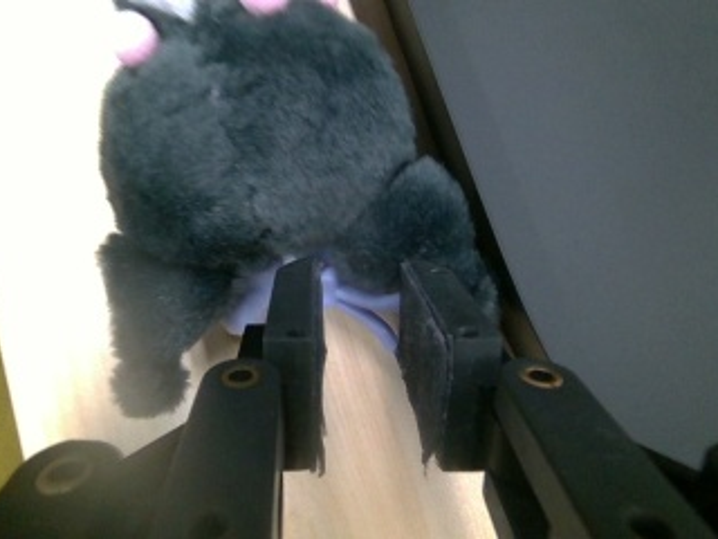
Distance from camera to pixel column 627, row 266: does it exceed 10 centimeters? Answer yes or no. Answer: yes
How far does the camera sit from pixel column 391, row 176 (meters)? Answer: 0.113
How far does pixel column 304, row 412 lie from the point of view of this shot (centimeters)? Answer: 7.2
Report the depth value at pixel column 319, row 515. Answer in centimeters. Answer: 13.4
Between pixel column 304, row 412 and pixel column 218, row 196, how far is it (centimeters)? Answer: 5.4
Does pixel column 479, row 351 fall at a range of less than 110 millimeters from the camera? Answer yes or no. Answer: yes
